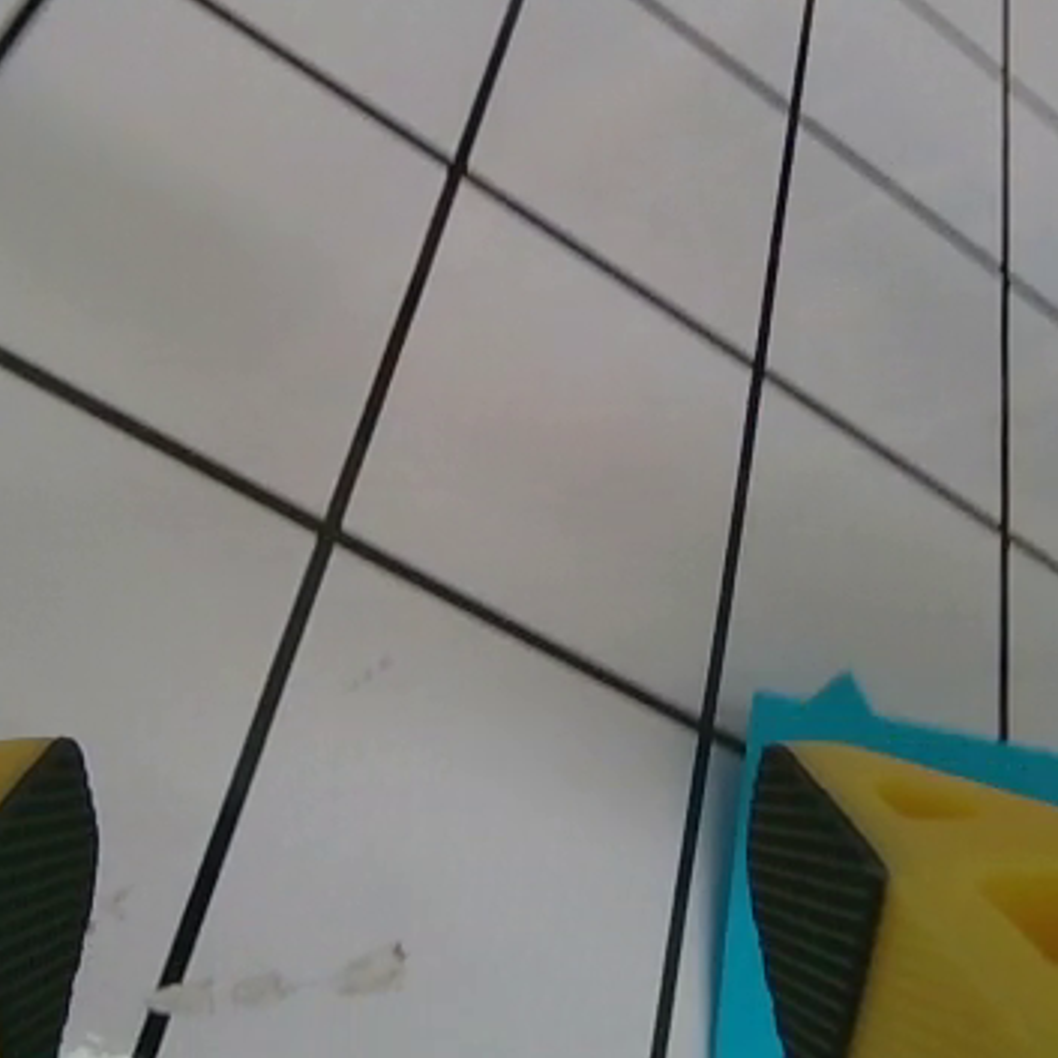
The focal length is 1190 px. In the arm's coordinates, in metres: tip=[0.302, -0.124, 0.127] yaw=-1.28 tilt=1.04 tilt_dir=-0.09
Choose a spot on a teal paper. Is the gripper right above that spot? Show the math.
Teal paper: pixel (1026, 768)
Spot straight below the gripper: (13, 868)
Offset right in the picture ≈ 0.236 m
Offset up in the picture ≈ 0.029 m
Picture right, in the arm's axes = (cos(yaw), sin(yaw)) = (cos(-1.28), sin(-1.28)) = (0.287, -0.958)
Picture up, in the arm's axes = (-sin(yaw), cos(yaw)) = (0.958, 0.287)
Move = offset right × picture right + offset up × picture up = 0.236 × (0.287, -0.958) + 0.029 × (0.958, 0.287) = (0.096, -0.218) m
Goal = tip + move = (0.302, -0.124) + (0.096, -0.218) = (0.398, -0.342) m
Length of the move = √(0.096² + (-0.218)²) = 0.238 m
Lined up (within 0.02 m)? 0.238 ≥ 0.02, so no
